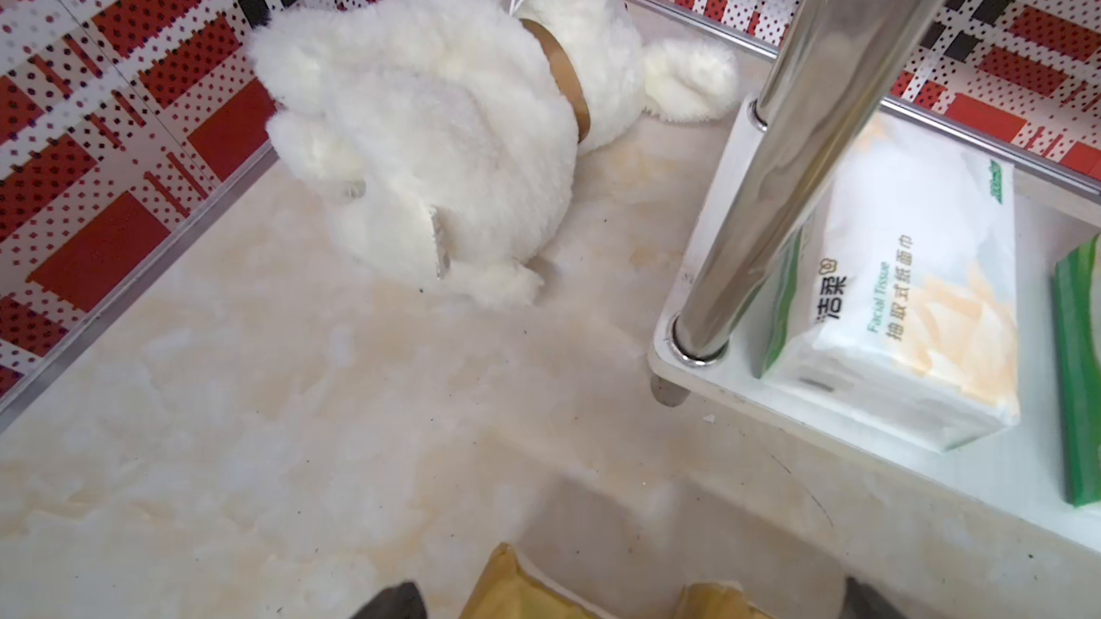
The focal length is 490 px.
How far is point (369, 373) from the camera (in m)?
0.278
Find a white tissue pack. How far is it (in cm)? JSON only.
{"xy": [896, 345], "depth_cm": 18.6}
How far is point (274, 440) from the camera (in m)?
0.257
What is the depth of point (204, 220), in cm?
35.4
